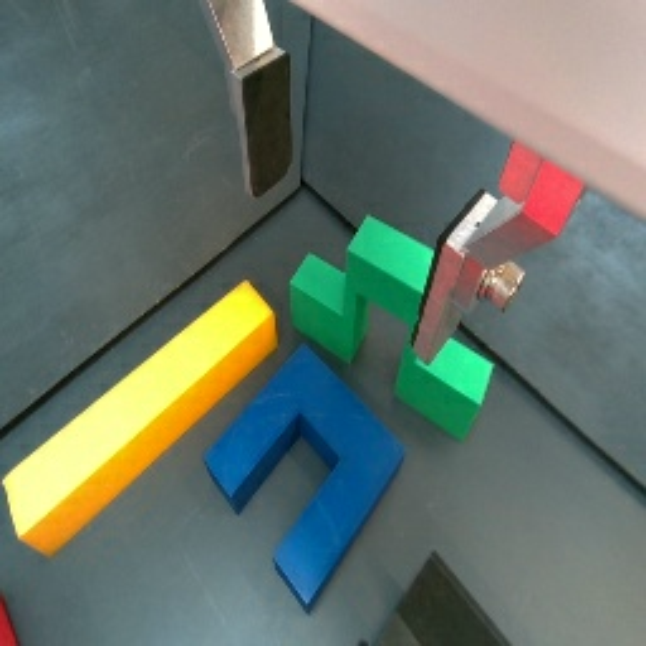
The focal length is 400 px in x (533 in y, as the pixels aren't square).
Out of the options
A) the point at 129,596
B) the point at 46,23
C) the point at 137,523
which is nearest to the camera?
the point at 129,596

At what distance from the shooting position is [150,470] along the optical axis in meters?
0.29

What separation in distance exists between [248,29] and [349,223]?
303 millimetres

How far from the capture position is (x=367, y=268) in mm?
261

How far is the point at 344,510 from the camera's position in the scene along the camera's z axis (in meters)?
0.25

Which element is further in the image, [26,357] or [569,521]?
[26,357]

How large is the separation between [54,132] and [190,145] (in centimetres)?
10.8

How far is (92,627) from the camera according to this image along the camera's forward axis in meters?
0.25

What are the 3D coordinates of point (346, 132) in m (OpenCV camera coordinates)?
(0.033, -0.151, 0.410)

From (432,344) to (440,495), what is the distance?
7.23 inches

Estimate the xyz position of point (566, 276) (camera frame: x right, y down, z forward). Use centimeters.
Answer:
(19.6, -2.9, 30.6)

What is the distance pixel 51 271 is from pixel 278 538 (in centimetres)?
23.9

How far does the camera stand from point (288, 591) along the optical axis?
258 millimetres

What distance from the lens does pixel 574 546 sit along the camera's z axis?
271mm

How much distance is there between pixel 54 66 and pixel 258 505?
0.30 meters

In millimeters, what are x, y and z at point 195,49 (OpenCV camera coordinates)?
(-112, -194, 366)

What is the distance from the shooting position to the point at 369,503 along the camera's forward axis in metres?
0.26

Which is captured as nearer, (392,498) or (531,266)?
(392,498)

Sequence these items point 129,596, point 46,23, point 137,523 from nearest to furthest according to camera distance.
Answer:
1. point 129,596
2. point 137,523
3. point 46,23

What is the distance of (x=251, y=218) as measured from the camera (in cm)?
40.3

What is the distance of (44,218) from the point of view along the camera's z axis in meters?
0.31

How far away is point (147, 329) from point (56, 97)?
6.13 inches
